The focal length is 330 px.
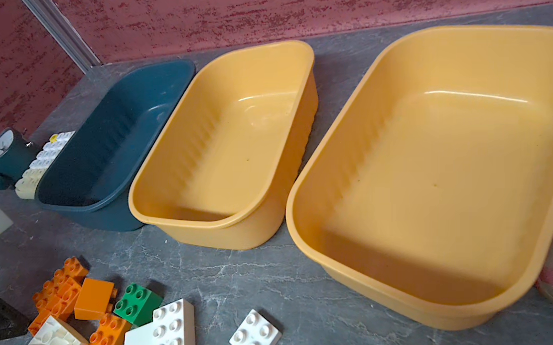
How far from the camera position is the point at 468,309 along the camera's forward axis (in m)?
0.17

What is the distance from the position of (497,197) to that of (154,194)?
32.6 cm

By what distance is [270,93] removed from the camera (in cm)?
46.0

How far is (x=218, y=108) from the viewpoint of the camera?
466 millimetres

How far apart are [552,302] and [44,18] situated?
957 mm

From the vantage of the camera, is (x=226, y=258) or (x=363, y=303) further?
(x=226, y=258)

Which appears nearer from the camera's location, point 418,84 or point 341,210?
point 341,210

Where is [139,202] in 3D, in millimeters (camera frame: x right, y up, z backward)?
(-140, -31, -340)

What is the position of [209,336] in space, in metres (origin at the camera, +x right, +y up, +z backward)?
(-0.060, -0.137, -0.285)

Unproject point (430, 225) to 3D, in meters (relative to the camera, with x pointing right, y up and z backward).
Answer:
(0.127, -0.042, -0.275)

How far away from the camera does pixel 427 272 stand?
25.1 cm

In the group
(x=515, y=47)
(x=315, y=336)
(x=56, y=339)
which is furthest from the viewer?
(x=56, y=339)

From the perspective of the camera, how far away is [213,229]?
0.28 metres

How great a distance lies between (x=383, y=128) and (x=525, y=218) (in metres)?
0.15

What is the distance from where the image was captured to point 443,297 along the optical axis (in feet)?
0.78

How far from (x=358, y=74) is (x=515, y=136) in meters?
0.20

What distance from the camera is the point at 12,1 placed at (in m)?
0.73

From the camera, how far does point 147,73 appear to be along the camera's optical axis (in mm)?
524

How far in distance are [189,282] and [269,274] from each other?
0.09m

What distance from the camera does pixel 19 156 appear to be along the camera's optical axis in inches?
21.95

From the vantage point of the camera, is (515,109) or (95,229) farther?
(95,229)

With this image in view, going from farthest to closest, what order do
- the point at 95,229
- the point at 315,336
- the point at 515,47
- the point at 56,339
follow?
the point at 95,229 > the point at 56,339 > the point at 515,47 > the point at 315,336

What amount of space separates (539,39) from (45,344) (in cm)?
51.4
